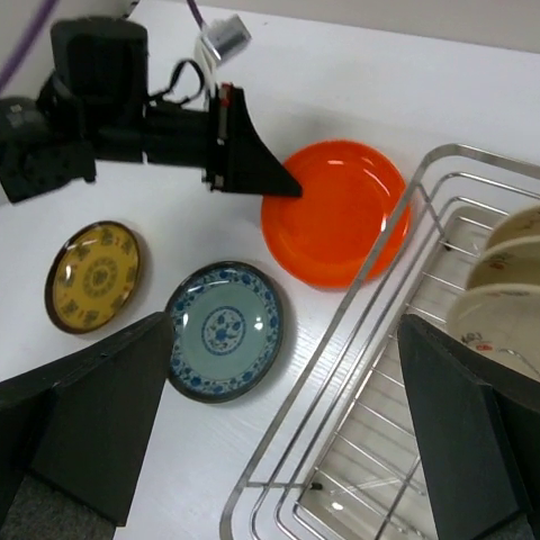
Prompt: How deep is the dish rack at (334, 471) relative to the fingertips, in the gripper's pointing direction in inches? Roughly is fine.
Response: 1

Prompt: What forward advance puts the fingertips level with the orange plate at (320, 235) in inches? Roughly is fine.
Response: 10

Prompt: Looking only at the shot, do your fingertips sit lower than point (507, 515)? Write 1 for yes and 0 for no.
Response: 0

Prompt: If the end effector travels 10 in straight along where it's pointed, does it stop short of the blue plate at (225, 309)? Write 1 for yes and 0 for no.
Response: 0

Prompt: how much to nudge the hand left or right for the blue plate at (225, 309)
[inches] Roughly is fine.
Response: left 3

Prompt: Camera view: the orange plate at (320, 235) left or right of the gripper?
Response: right

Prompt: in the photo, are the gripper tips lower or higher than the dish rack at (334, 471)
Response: higher

